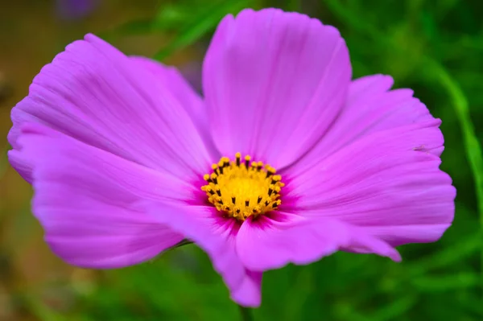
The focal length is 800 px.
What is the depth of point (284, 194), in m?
0.146
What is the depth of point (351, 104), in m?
0.144
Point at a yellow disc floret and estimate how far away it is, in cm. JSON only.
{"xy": [243, 187], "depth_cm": 14.5}
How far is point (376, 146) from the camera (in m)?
0.130
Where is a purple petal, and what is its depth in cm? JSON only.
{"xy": [114, 109], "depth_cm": 13.5}
